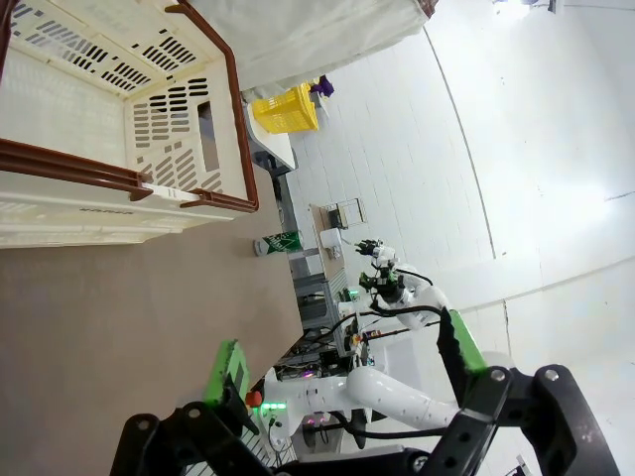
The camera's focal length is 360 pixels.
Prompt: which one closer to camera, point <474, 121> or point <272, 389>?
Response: Point <272, 389>.

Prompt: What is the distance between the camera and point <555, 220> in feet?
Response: 11.3 ft.

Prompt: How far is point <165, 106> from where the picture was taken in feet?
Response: 1.6 ft.

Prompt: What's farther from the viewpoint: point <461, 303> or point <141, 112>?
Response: Point <461, 303>.

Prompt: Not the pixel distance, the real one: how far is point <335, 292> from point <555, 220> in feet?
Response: 8.8 ft.

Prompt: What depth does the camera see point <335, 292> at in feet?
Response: 9.2 ft.

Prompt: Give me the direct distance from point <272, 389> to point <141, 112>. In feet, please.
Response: 2.9 ft.

